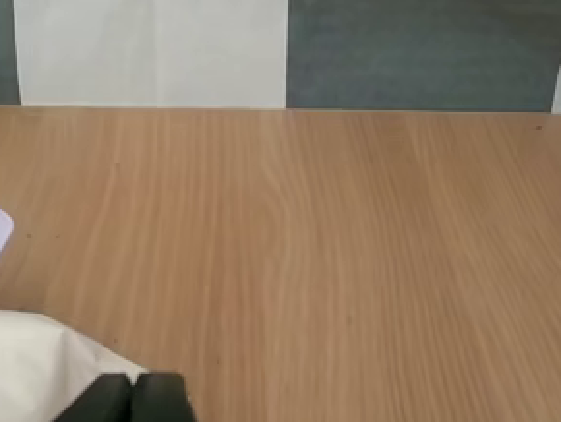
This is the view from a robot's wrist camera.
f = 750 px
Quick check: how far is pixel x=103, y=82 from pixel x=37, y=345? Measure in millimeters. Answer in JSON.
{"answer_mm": 262}

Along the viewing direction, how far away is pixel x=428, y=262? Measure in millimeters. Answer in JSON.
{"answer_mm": 336}

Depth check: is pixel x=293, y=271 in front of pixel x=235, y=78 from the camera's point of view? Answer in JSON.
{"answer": true}

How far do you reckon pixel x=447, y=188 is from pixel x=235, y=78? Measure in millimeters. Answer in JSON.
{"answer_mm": 140}

